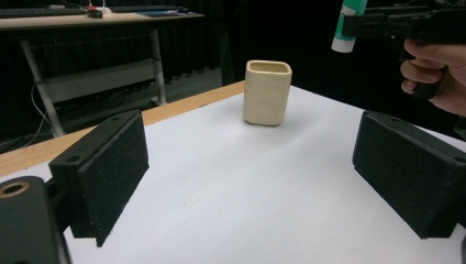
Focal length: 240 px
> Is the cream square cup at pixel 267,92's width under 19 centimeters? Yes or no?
Yes
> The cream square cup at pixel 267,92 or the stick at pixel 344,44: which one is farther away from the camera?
The cream square cup
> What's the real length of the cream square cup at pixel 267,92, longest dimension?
13.1 centimeters
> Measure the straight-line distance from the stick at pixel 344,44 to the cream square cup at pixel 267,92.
16.5 centimeters
